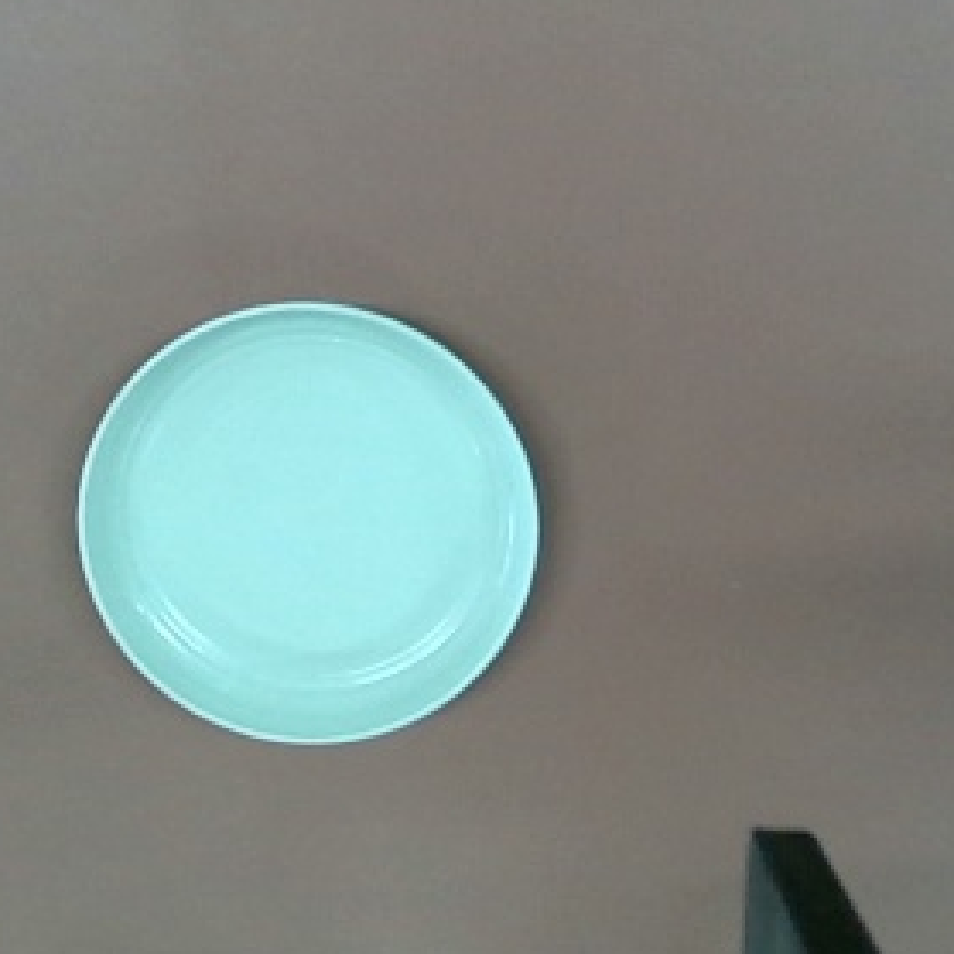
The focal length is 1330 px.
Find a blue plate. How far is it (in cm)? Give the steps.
Position in the image: (306, 507)
Edges: (103, 420), (513, 625)
Span in the image = √((513 − 103)² + (625 − 420)²) = 458 px
Real span ≈ 19.9 cm
Distance from the camera = focal length × real span / span in the image = 1330 × 19.9 / 458 = 57.8 cm
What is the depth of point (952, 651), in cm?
60.6
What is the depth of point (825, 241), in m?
0.571
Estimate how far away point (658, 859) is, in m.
0.627
